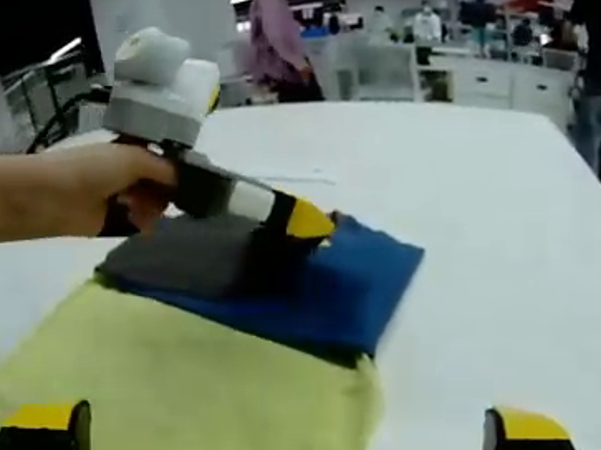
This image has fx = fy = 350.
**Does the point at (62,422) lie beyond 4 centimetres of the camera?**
Yes

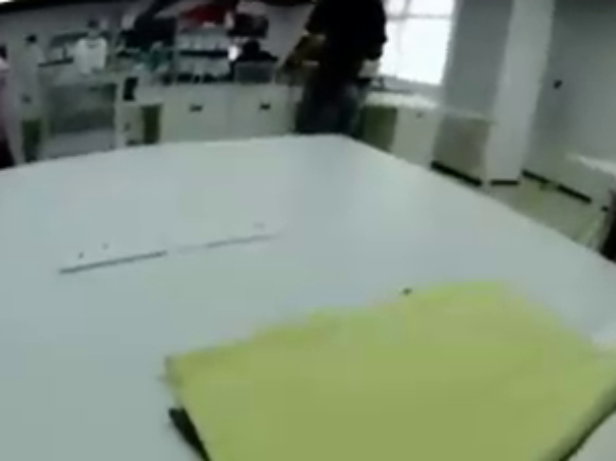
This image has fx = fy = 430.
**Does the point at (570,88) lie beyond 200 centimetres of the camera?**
Yes

